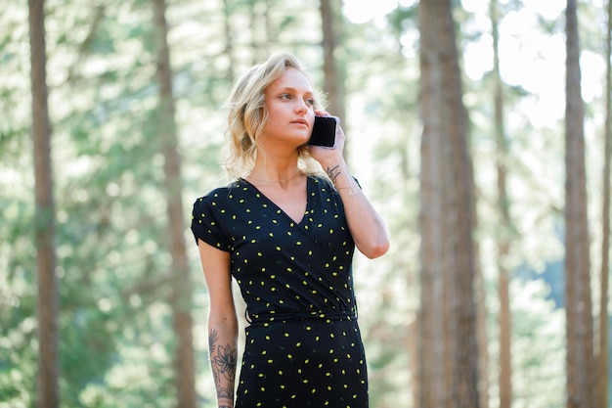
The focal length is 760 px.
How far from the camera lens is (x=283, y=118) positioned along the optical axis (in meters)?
2.95

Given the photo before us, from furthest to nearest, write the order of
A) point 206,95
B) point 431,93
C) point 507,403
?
point 507,403 > point 206,95 > point 431,93

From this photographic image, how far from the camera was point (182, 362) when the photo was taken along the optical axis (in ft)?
46.5

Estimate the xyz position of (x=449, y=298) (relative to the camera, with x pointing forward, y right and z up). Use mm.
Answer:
(8430, 1582, -1048)

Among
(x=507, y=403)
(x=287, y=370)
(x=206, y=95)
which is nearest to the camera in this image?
(x=287, y=370)

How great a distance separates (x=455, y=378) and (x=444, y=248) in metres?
1.43

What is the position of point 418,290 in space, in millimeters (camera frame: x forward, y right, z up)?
(13570, 2008, -1530)

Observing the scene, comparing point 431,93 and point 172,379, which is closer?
point 431,93

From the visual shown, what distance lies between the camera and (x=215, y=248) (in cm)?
291

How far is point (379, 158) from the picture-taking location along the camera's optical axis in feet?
53.7

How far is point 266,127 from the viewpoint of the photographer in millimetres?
2986

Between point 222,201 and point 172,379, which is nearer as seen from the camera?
point 222,201

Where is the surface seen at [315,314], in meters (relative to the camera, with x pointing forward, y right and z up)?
(2.78, 0.03, -0.40)

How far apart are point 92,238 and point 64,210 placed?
81 cm

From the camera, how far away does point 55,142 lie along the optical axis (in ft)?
47.7

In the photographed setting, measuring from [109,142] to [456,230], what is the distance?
8310 millimetres

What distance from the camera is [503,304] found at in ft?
59.3

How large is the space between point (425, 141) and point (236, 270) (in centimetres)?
907

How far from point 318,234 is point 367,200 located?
255 mm

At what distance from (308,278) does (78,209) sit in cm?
1245

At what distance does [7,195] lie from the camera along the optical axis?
12.9 metres

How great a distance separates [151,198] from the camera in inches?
712
